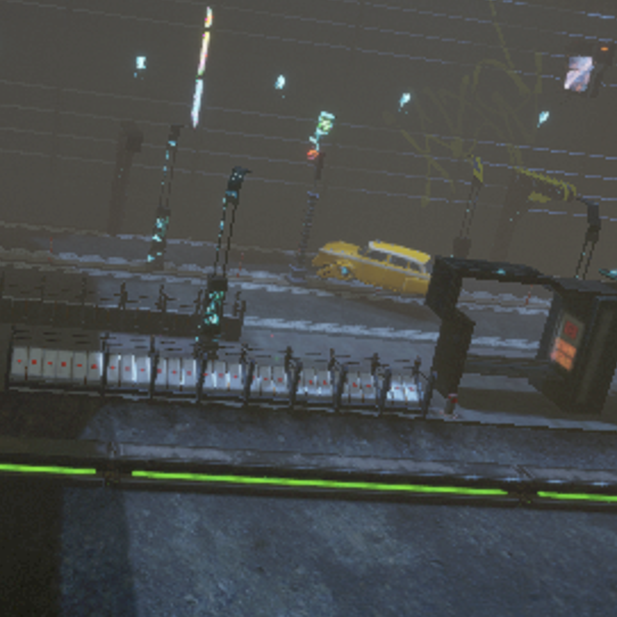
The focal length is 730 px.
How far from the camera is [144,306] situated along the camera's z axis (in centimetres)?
2345

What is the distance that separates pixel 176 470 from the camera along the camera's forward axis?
16754 mm

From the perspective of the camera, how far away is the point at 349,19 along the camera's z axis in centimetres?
3028

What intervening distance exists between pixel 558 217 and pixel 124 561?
28743 millimetres

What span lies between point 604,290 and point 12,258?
61.7 ft

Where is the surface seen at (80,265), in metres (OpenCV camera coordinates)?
(-8.41, -1.59, 25.78)

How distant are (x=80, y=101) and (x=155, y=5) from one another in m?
4.91

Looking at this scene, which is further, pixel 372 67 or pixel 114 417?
pixel 372 67

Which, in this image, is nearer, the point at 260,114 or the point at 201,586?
the point at 201,586

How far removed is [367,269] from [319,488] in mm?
11744

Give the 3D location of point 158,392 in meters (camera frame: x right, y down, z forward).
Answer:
(-3.79, 2.05, 17.99)

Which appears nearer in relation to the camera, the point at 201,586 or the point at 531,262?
the point at 201,586

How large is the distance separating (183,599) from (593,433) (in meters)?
13.1

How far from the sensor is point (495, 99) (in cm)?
3392

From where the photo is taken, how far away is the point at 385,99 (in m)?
32.3

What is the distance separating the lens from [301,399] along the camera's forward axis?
63.7 ft

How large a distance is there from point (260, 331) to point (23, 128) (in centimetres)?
1358

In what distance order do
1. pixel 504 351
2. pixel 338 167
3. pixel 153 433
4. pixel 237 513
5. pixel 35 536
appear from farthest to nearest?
pixel 338 167, pixel 504 351, pixel 153 433, pixel 237 513, pixel 35 536

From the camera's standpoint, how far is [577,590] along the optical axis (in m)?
17.1

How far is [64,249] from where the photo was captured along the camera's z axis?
27172 mm

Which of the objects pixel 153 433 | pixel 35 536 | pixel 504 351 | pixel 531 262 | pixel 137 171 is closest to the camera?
pixel 35 536

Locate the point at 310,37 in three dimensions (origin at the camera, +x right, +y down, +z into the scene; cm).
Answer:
(2, -1137, 3004)

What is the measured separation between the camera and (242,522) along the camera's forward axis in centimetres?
1624
